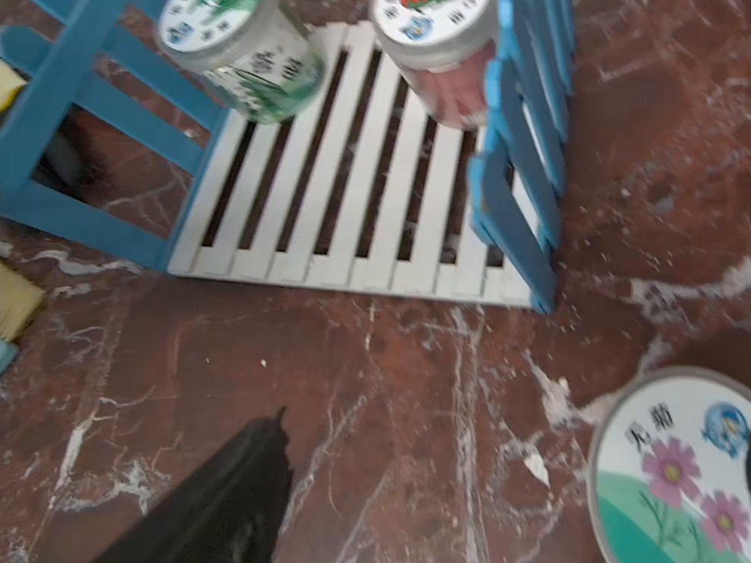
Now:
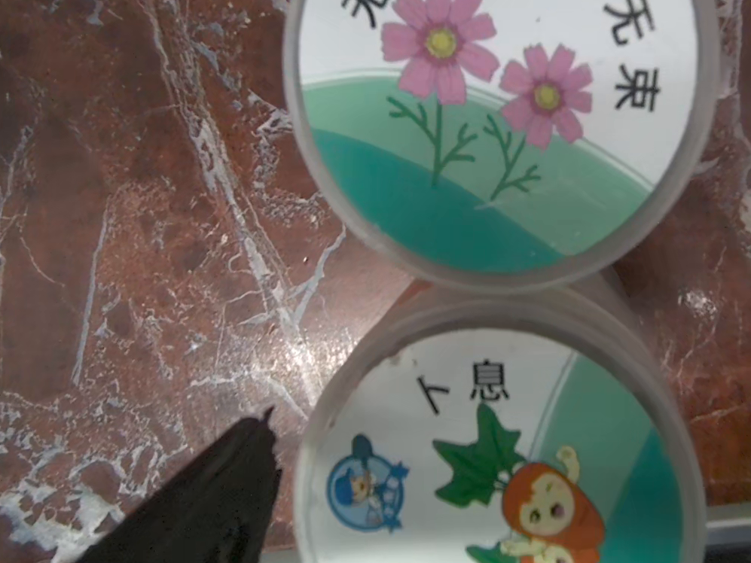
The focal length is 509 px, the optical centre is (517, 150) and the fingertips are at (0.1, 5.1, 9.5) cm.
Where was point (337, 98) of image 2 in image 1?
[614, 484]
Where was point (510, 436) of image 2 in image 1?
out of view
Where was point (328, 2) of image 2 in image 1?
[619, 430]
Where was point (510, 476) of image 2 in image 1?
out of view
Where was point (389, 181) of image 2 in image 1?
[634, 542]
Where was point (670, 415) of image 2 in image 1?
out of view
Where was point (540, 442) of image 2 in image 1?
out of view
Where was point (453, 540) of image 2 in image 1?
out of view
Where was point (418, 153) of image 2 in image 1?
[651, 530]
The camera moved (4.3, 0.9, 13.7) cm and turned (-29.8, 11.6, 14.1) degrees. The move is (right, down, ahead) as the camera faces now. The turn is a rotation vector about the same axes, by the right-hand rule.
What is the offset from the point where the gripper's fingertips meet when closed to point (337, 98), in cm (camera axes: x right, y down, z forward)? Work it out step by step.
Match in image 1: (614, 484)
Lens distortion: small
Without the rotation = (614, 484) rotated by (29.8, -11.6, -14.1) degrees = (537, 164)
Shift in x = 537 − 337 = 200 px
Pixels from centre = 537 − 517 = 20 px
Depth = (focal length × move right − pixels from centre × move ahead) ÷ shift = (509 × 4.3 − 20 × 13.7) ÷ 200 = (2188.7 − 274) ÷ 200 = 1914.7 ÷ 200 = 9.6 cm
Right of the camera = (x − centre x) × depth ÷ focal length = (337 − 517) × 9.6 ÷ 509 = -3.4 cm
Down from the camera = (y − centre y) × depth ÷ focal length = (98 − 150) × 9.6 ÷ 509 = -1.0 cm
Offset = (right, down, depth) − fingertips = (-3.4, -1.0, 9.6) − (0.1, 5.1, 9.5) = (-3.5, -6.1, 0.1) cm
Would the fingertips close on that exact spot? no
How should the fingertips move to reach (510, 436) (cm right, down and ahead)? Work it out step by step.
Match in image 1: out of view, so can't triangulate
Depth ≈ 10.2 cm
Right of the camera ≈ -0.1 cm
Down from the camera ≈ 5.3 cm
Offset = (right, down, depth) − fingertips = (-0.1, 5.3, 10.2) − (0.1, 5.1, 9.5) = (-0.2, 0.2, 0.7) cm
Would the fingertips close on that exact spot? yes
